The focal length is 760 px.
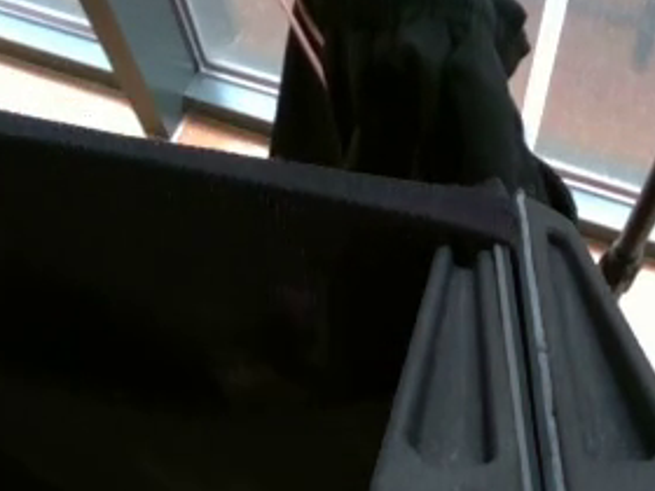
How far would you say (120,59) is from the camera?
1.385 metres

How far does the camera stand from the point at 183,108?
158.7 cm

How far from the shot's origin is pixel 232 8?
1434 millimetres

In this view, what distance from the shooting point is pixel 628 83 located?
1212mm

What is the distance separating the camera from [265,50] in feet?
4.957

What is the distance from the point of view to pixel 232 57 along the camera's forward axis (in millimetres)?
1553
